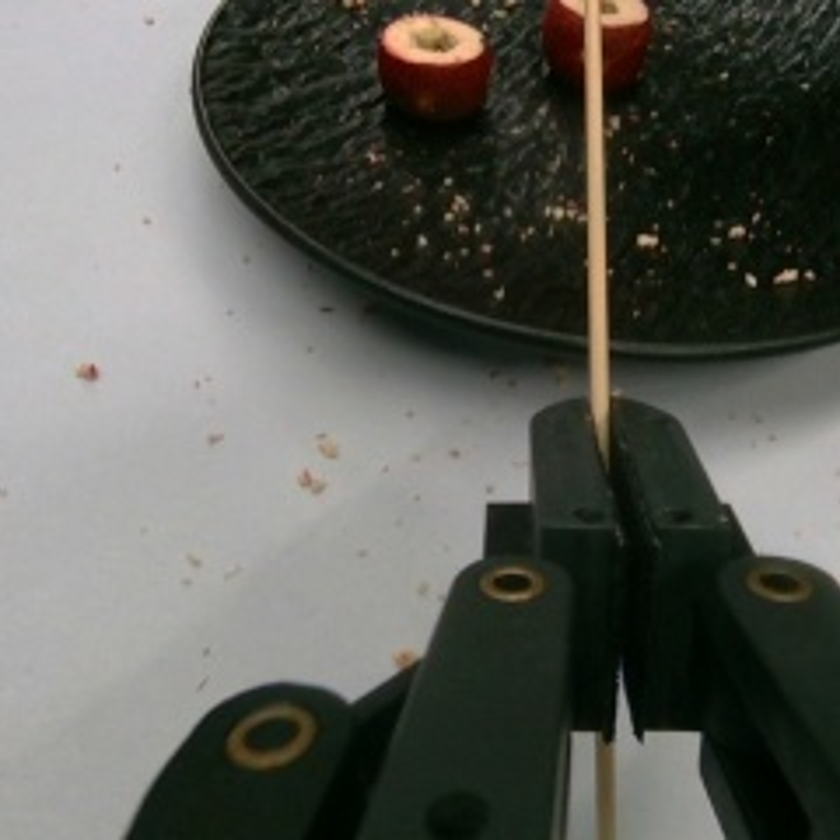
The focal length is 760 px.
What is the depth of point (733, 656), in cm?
6.5
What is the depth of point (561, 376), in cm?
16.6
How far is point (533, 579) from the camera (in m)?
0.072
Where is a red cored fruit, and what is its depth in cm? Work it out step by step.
Position in the image: (432, 47)
Edges: (379, 68), (491, 68)
Span in the image = 491 - 379 = 112 px
Real span ≈ 2.8 cm
Distance = focal length · real span / span in the image = 760 · 2.8 / 112 = 19.0 cm
